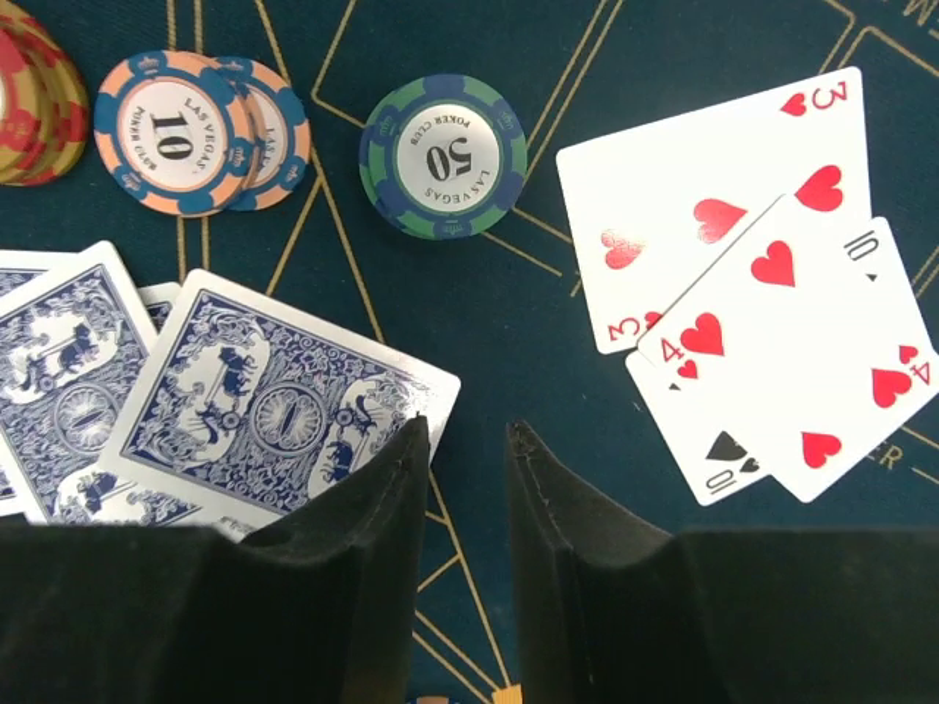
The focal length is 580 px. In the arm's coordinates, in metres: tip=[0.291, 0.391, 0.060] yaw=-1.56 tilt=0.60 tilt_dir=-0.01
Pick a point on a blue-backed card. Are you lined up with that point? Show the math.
Blue-backed card: at (77, 329)
Spot straight below the gripper: (464, 391)
Error right in the picture ≈ -0.118 m
Error up in the picture ≈ 0.020 m
Picture right, in the arm's axes = (cos(yaw), sin(yaw)) = (cos(-1.56), sin(-1.56)) = (0.011, -1.000)
Picture up, in the arm's axes = (-sin(yaw), cos(yaw)) = (1.000, 0.011)
Move = error right × picture right + error up × picture up = -0.118 × (0.011, -1.000) + 0.020 × (1.000, 0.011) = (0.019, 0.118) m
Target = tip + move = (0.291, 0.391) + (0.019, 0.118) = (0.310, 0.509) m
Length of the move = √(0.019² + 0.118²) = 0.120 m
Lined up (within 0.02 m)? 0.120 ≥ 0.02, so no
